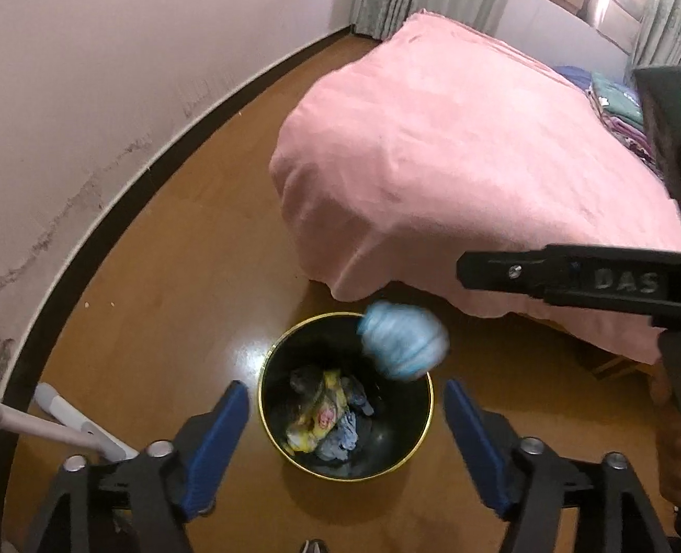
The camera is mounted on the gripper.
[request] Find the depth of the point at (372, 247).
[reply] 45.0 centimetres.
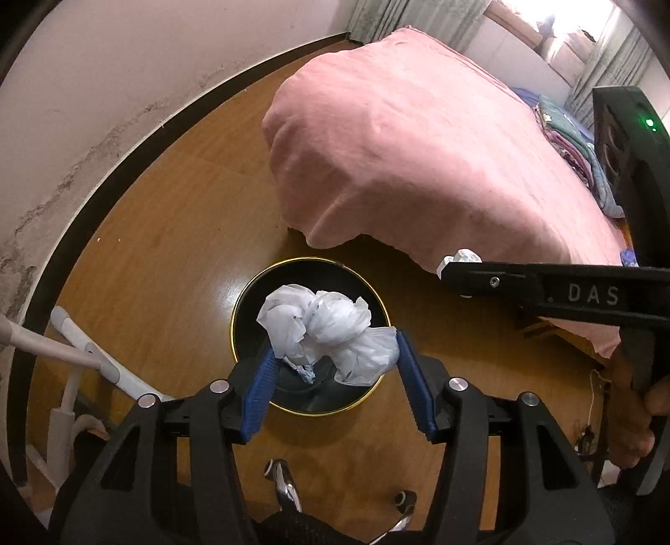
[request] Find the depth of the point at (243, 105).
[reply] 92.5 centimetres.
